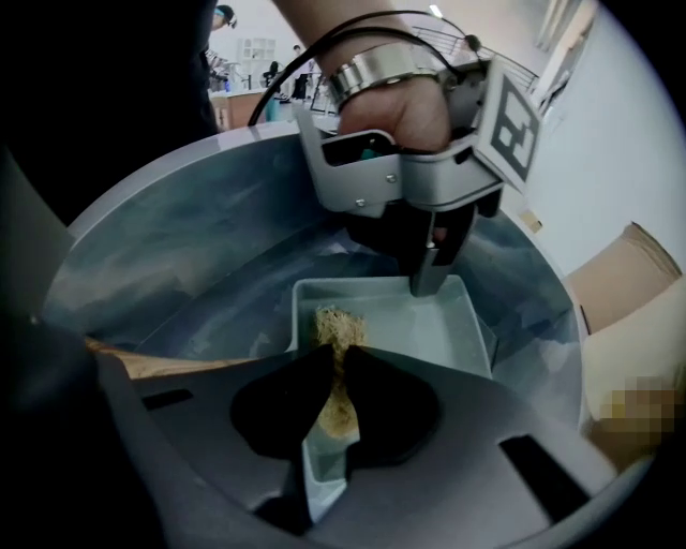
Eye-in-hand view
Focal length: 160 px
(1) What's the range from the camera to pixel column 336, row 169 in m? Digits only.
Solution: 0.096
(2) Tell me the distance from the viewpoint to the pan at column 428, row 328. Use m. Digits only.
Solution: 0.175
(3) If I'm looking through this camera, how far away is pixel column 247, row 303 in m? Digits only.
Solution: 0.141
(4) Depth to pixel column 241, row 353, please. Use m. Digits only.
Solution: 0.120
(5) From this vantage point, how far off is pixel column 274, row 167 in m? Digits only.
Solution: 0.109
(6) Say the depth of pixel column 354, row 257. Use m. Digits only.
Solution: 0.199
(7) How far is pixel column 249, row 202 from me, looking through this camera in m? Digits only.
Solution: 0.114
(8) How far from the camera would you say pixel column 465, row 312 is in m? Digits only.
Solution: 0.164
